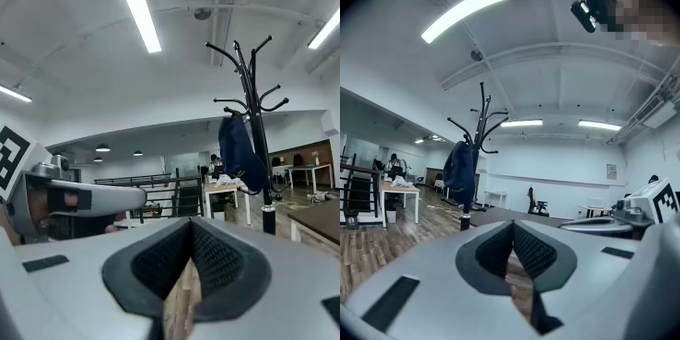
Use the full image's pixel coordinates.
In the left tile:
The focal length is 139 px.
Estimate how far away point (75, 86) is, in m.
2.772
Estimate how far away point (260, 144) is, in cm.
50.1
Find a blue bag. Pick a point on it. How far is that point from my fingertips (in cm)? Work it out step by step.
Where the fingertips would meet: pixel (181, 216), depth ~ 10.7 cm
Blue bag: pixel (242, 152), depth ~ 44.7 cm
Forward = object depth - fingertip depth = 44.7 - 10.7 = 34.0 cm
Right of the fingertips ~ 18.2 cm
Down from the fingertips ~ -4.8 cm
Distance = sqrt(forward**2 + right**2 + down**2) = sqrt(34.0**2 + 18.2**2 + (-4.8)**2) = 38.9 cm
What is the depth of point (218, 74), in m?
2.992
